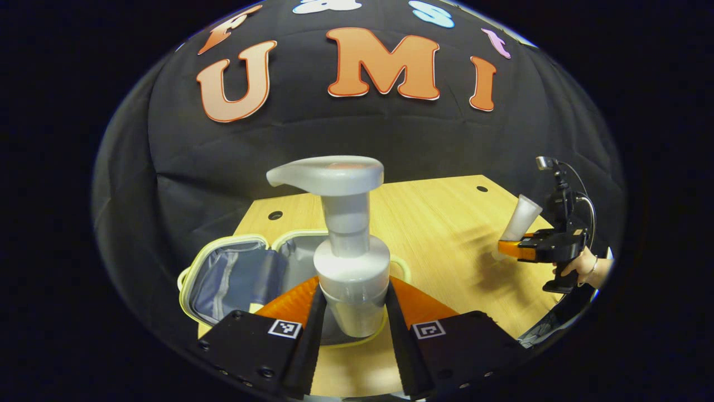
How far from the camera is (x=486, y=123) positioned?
57.8 cm

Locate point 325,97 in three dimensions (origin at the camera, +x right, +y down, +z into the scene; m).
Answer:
(-0.094, -0.371, 0.450)

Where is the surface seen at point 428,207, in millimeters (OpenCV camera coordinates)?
(259, 12, 601)

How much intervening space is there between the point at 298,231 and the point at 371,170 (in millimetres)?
407

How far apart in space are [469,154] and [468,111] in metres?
0.25

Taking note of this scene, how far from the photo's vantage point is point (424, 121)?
22.05 inches

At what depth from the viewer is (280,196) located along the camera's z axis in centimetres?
73.4

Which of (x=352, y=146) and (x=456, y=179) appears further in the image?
(x=456, y=179)

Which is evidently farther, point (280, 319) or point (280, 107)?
point (280, 107)

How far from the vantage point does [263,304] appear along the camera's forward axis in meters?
0.24

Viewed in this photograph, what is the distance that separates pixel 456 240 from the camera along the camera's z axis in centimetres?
44.7

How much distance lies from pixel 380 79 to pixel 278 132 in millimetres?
384

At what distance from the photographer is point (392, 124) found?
55.6 cm

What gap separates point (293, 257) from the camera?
42.5 centimetres

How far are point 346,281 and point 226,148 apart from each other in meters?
0.68

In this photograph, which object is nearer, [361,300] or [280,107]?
[361,300]

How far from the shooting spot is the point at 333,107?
1.583 ft
